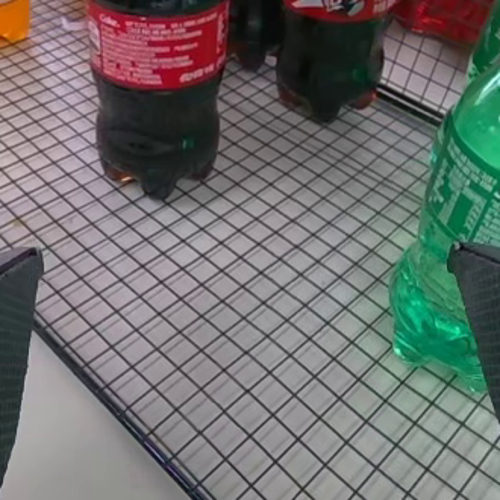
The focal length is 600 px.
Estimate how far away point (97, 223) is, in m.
0.303
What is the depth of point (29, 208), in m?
0.307
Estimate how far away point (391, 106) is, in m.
0.386
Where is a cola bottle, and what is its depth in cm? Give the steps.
Pixel: (158, 38)
Edges: (90, 34), (226, 34)
Apparent span = 226 - 90 = 136 px
Real span ≈ 6.0 cm
Depth = focal length * real span / apparent span = 600 * 6.0 / 136 = 26.5 cm
